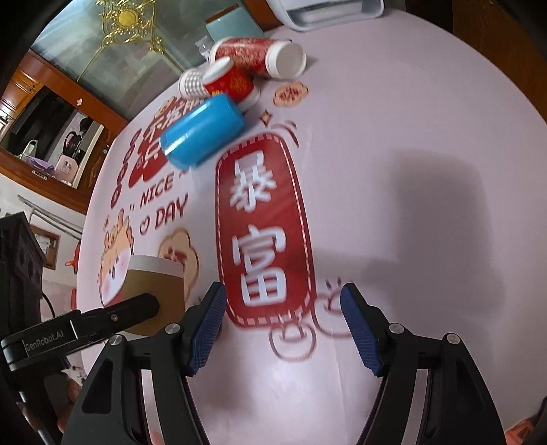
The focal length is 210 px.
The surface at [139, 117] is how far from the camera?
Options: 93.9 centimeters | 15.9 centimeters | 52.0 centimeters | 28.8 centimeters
52.0 centimeters
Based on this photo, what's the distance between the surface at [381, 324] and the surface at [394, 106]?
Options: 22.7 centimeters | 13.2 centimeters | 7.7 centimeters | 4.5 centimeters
22.7 centimeters
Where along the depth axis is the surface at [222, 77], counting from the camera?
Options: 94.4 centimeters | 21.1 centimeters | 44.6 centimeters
21.1 centimeters
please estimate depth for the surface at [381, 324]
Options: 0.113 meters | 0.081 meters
0.081 meters
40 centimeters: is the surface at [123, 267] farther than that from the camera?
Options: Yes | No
No
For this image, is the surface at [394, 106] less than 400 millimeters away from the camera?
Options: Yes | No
Yes
